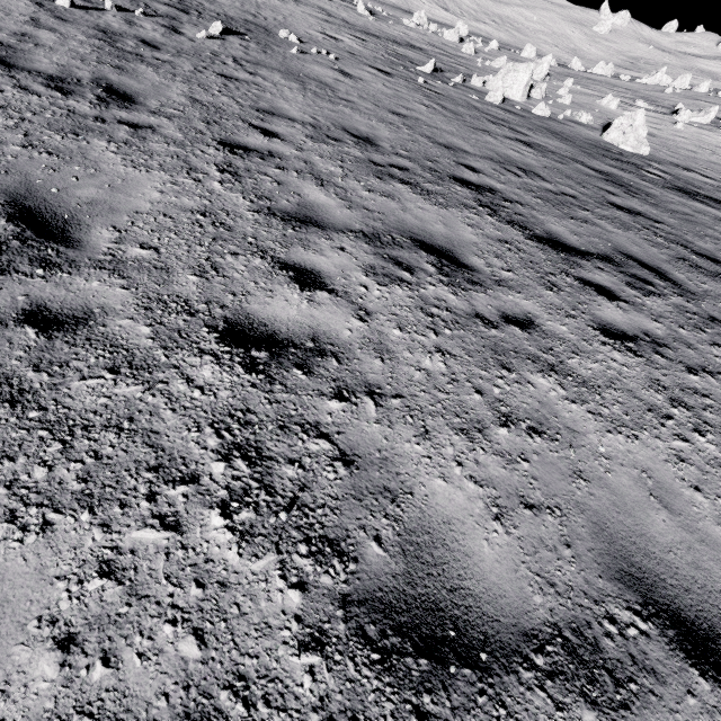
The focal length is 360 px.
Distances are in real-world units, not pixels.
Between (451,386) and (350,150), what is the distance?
5.43 meters

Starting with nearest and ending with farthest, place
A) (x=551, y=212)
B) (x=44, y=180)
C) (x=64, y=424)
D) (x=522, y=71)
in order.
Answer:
1. (x=64, y=424)
2. (x=44, y=180)
3. (x=551, y=212)
4. (x=522, y=71)

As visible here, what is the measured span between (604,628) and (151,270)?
4.04 meters

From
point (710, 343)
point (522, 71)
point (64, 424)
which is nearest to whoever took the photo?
point (64, 424)

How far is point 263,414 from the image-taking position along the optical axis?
2.41 metres

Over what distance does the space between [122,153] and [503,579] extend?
585 centimetres

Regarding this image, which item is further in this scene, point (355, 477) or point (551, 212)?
point (551, 212)

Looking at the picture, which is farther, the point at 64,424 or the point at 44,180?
the point at 44,180

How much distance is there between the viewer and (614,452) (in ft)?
9.59

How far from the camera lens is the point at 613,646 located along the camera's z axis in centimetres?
194

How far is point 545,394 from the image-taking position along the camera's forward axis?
3.21 meters

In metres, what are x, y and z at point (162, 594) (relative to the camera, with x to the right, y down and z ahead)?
(-0.90, 1.07, 1.65)

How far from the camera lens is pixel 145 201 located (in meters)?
3.85

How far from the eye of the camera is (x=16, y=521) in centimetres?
171

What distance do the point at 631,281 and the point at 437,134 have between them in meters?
5.95

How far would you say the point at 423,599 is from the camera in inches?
73.9

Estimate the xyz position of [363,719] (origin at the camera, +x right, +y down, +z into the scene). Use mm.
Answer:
(12, 1513, 1521)

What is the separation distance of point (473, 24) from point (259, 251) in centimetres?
8262

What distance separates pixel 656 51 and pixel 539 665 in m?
115

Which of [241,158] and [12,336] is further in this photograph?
[241,158]

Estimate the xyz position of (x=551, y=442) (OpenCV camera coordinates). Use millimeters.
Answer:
(1503, 643, 2838)

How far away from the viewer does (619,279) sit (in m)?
5.36

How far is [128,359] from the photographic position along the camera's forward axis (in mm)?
2459
